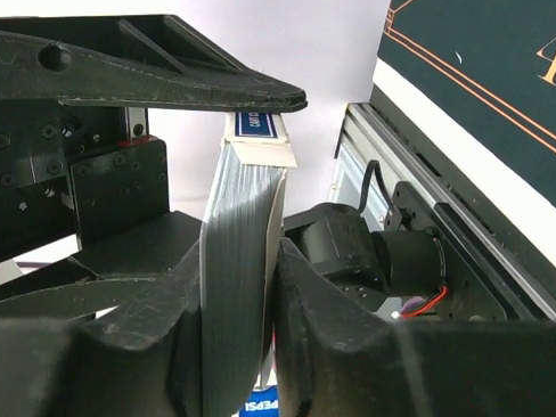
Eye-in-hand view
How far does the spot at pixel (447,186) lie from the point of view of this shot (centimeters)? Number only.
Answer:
44.3
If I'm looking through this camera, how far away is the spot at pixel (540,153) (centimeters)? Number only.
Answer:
32.4
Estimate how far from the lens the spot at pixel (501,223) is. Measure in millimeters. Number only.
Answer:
367
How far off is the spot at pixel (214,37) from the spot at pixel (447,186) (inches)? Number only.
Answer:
13.2
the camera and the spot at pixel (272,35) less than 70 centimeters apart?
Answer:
yes
